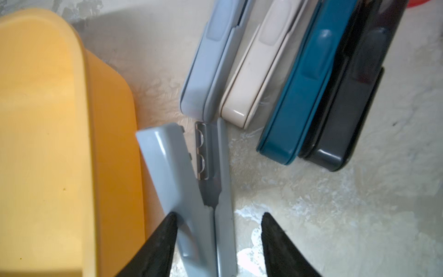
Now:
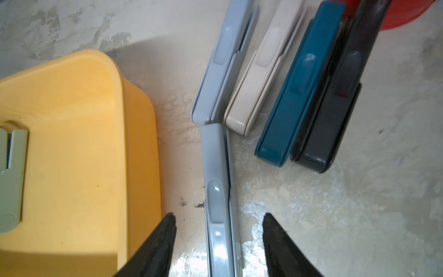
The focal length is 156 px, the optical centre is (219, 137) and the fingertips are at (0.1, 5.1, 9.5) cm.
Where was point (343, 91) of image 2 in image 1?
[365, 76]
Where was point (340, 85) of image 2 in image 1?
[361, 69]
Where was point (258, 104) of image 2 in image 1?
[262, 91]
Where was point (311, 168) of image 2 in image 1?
[323, 166]
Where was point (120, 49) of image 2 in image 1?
[89, 20]
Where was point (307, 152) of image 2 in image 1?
[320, 148]
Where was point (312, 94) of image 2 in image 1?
[327, 79]
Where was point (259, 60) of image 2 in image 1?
[264, 36]
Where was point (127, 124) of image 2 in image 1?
[94, 112]
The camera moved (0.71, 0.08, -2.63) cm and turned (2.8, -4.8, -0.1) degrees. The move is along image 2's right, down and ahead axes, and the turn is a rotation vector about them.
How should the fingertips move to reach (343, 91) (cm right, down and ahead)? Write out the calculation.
Same point in image 1: (365, 76)
Lens distortion: small
With the camera's turn undone = (365, 76) rotated by (-2.8, 4.8, 0.1) degrees = (389, 80)
Parallax in x = 389 - 343 = 46 px
Pixels from centre = 389 - 219 = 170 px
Depth = (focal length * move right - pixels from centre * move ahead) / parallax = (156 * 0.71 - 170 * (-2.63)) / 46 = (110.76 - (-447.1)) / 46 = 557.86 / 46 = 12.1 cm
Right of the camera ≈ 9.7 cm
Down from the camera ≈ -3.3 cm
From the fingertips = (right, down, depth) - fingertips = (9.7, -3.3, 12.1) - (0.1, 5.1, 9.5) = (9.6, -8.4, 2.6) cm
If I closed now, would that point be between the fingertips? no
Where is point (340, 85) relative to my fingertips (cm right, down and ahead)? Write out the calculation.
Same point in image 1: (361, 69)
Lens distortion: small
With the camera's turn undone = (361, 69) rotated by (-2.8, 4.8, 0.1) degrees = (384, 73)
Parallax in x = 384 - 340 = 44 px
Pixels from centre = 384 - 219 = 165 px
Depth = (focal length * move right - pixels from centre * move ahead) / parallax = (156 * 0.71 - 165 * (-2.63)) / 44 = (110.76 - (-433.95)) / 44 = 544.71 / 44 = 12.4 cm
Right of the camera ≈ 9.7 cm
Down from the camera ≈ -3.8 cm
From the fingertips = (right, down, depth) - fingertips = (9.7, -3.8, 12.4) - (0.1, 5.1, 9.5) = (9.6, -8.9, 2.9) cm
If I closed now, would that point be between the fingertips? no
